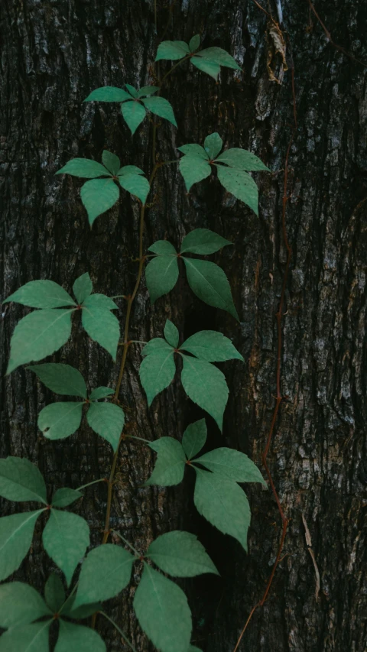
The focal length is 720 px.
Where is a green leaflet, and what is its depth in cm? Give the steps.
Pixel: (222, 504)
Edge pixels: (195, 468), (246, 550)
Apparent span = sqrt((246 - 195)**2 + (550 - 468)**2) = 97 px
True span ~ 7.0 cm
Distance from the camera = focal length * true span / apparent span = 720 * 7.0 / 97 = 52.0 cm
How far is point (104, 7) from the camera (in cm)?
58.5
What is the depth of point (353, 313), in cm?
63.0
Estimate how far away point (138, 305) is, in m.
0.609
